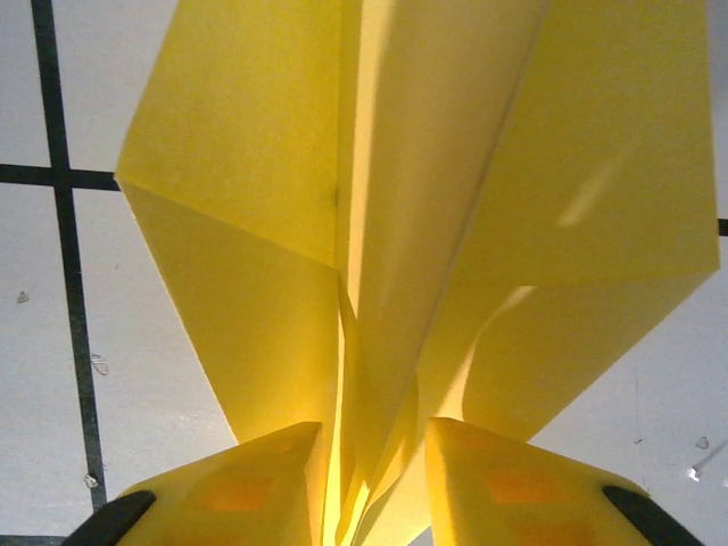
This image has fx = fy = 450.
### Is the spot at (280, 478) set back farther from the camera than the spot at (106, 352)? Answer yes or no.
no

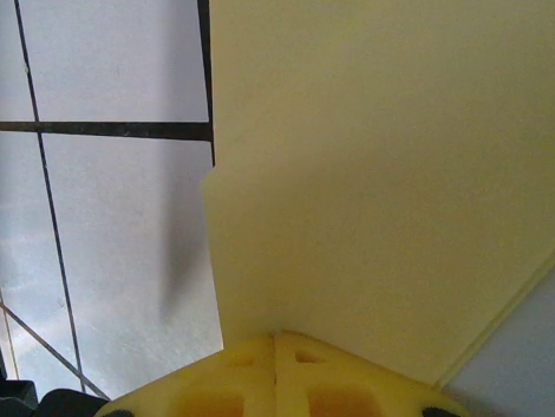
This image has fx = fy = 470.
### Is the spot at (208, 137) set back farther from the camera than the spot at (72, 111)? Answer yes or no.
no

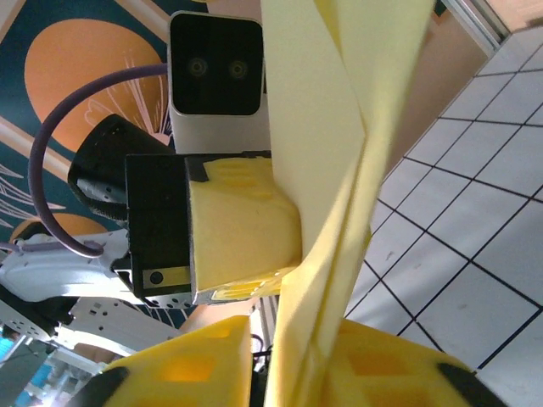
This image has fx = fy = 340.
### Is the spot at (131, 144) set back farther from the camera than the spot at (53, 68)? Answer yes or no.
no

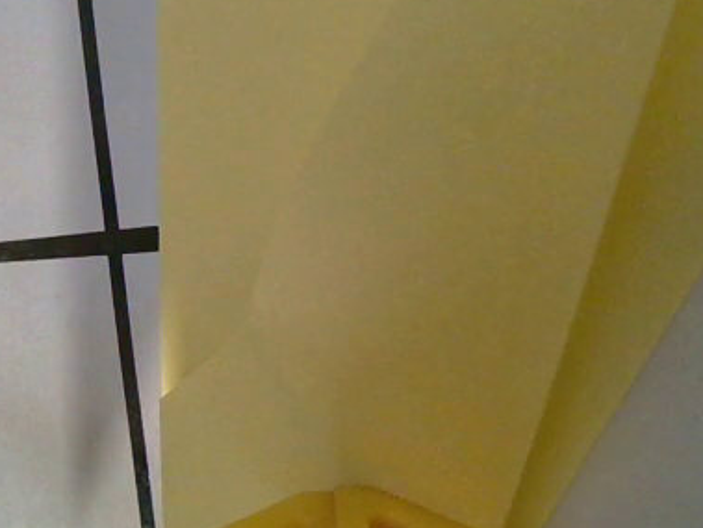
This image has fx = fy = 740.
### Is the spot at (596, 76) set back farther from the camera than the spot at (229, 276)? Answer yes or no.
no

